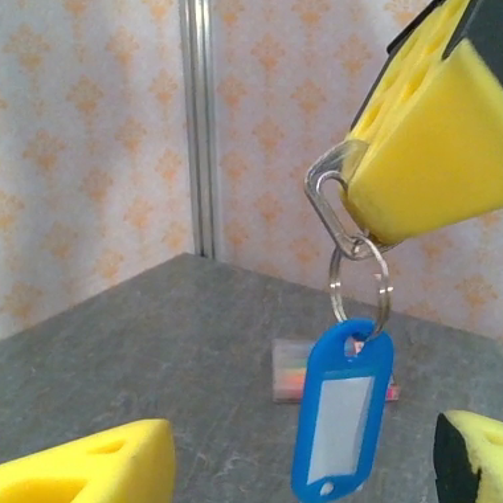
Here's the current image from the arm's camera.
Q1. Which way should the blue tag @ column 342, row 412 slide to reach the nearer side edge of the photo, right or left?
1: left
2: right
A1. 2

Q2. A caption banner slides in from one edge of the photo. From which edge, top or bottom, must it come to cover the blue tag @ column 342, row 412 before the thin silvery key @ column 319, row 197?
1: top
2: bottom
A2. 2

